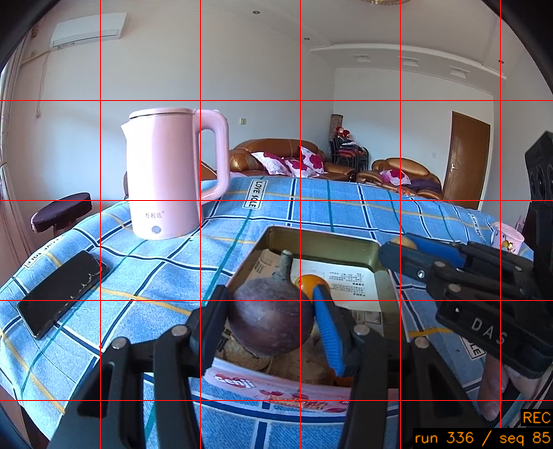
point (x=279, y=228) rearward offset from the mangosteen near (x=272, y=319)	180 millimetres
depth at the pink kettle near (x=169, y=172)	293 millimetres
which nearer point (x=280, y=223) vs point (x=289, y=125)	point (x=280, y=223)
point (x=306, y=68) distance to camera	2919 millimetres
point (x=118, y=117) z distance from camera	1396 millimetres
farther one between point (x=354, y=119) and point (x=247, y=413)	point (x=354, y=119)
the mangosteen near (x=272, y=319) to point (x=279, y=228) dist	188 millimetres
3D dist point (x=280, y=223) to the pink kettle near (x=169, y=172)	207 millimetres
